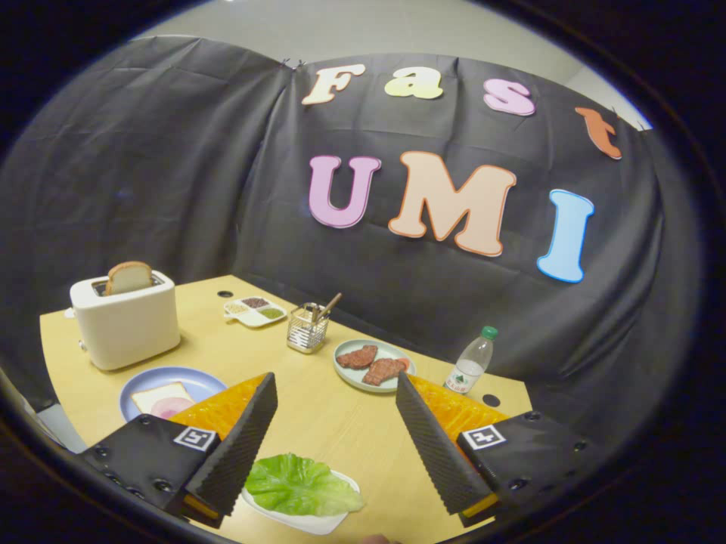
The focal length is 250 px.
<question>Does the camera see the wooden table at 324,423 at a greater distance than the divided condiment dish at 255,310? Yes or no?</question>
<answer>no</answer>
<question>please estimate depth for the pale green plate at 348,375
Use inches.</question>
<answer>19.0 in</answer>
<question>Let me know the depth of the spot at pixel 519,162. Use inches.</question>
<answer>23.4 in</answer>
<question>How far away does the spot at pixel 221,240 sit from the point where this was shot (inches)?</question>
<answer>37.4 in</answer>
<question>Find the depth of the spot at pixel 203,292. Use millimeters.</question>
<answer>724 mm</answer>
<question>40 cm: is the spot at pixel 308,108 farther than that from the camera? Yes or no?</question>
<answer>yes</answer>
